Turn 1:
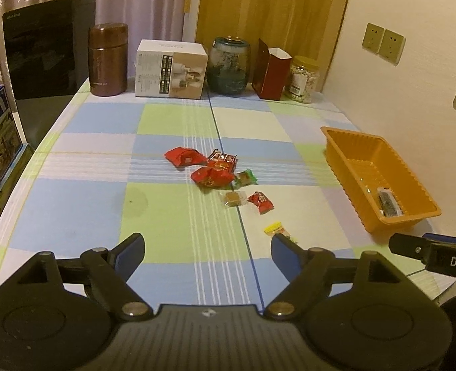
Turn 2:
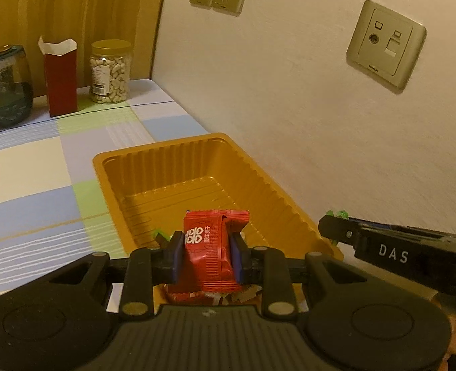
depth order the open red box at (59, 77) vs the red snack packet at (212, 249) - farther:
open red box
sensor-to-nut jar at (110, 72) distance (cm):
46.8
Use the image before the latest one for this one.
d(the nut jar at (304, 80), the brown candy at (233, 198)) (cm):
53.0
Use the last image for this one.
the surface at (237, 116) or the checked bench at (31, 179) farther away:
surface at (237, 116)
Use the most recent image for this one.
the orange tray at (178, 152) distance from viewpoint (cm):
36.1
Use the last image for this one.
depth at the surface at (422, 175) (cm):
23.2
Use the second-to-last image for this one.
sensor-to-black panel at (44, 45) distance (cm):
60.3
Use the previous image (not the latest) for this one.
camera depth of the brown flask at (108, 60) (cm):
53.8
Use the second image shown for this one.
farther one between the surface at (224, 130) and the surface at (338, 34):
surface at (224, 130)
